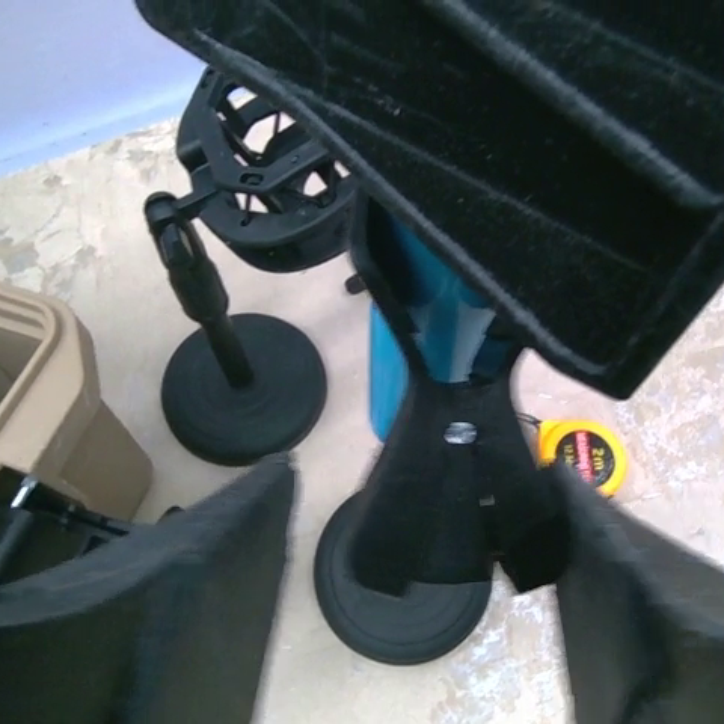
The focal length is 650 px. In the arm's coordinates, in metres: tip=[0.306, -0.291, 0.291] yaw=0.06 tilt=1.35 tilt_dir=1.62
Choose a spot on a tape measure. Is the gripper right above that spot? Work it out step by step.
Tape measure: pixel (579, 444)
Going straight down, the gripper lands at: (419, 474)
Error right in the picture ~ 0.106 m
Error up in the picture ~ 0.113 m
Picture right, in the arm's axes = (cos(yaw), sin(yaw)) = (cos(0.06), sin(0.06)) = (0.998, 0.060)
Picture up, in the arm's axes = (-sin(yaw), cos(yaw)) = (-0.060, 0.998)
Move = error right * picture right + error up * picture up = 0.106 * (0.998, 0.060) + 0.113 * (-0.060, 0.998) = (0.099, 0.119) m
Goal = tip + move = (0.306, -0.291) + (0.099, 0.119) = (0.405, -0.172) m
Distance to move = sqrt(0.099**2 + 0.119**2) = 0.155 m
Lined up (within 0.02 m)? 0.155 >= 0.02, so no
